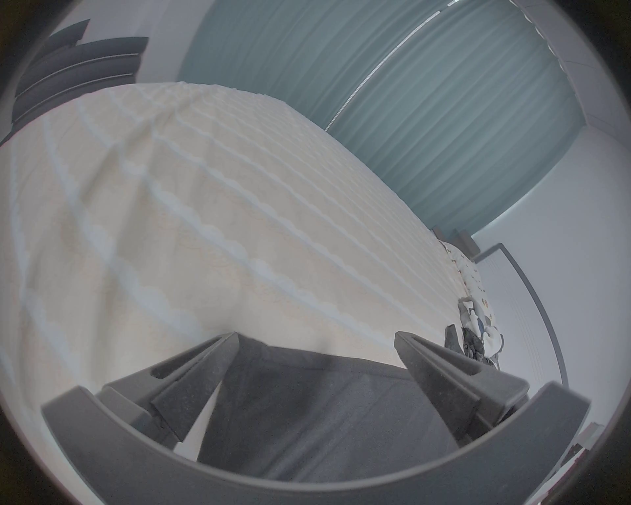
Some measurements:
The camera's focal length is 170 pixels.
As far as I can tell, pixel (273, 213) is 0.21 m from the camera.
As far as I can tell, pixel (202, 196) is 0.16 m from the camera.
As far as I can tell, pixel (189, 326) is 0.10 m from the camera.
As far as I can tell, pixel (469, 237) is 1.36 m from the camera.
As far as I can tell, pixel (259, 292) is 0.15 m from the camera.
As far as I can tell, pixel (274, 272) is 0.17 m from the camera.
